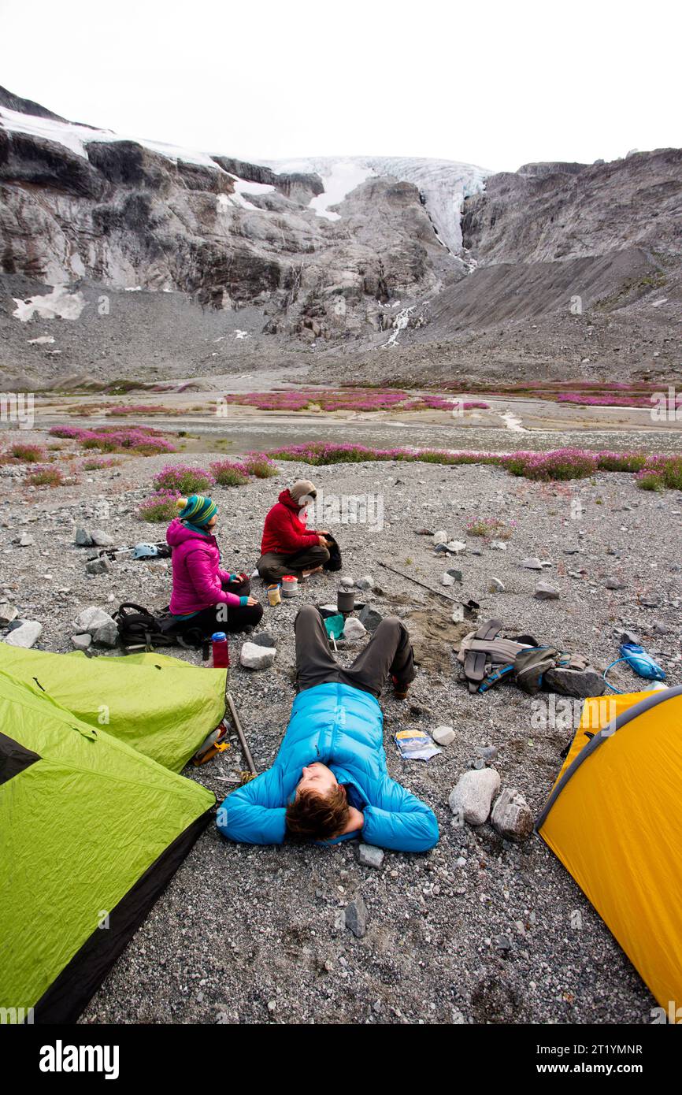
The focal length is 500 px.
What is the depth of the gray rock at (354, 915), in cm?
326.8
